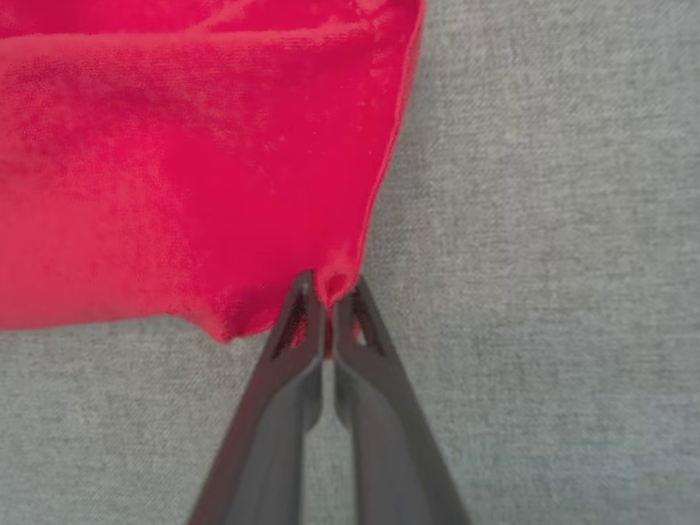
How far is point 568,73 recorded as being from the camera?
0.10 m

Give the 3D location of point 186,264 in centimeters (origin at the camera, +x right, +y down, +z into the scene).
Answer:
(-3.9, 0.1, 11.6)

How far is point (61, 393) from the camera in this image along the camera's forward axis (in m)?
0.13

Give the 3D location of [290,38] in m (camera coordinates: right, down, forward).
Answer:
(-0.013, -0.048, 0.103)

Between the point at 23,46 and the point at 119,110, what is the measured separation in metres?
0.03

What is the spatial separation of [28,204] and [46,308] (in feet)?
0.09

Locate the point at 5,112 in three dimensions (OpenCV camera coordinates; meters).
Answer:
(-0.084, -0.037, 0.111)

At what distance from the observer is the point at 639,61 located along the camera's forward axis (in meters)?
0.10

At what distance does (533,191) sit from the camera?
107 mm

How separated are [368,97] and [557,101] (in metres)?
0.04

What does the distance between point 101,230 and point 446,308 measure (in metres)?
0.09

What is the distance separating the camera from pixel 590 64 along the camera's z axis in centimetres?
10.4

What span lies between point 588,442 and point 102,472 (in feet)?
0.40

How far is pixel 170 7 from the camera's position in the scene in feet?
0.37

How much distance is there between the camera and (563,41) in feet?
0.34

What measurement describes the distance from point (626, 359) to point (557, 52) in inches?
2.59

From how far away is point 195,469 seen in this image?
4.98 inches

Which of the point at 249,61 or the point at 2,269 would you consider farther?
the point at 2,269

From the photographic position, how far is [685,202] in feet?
0.34
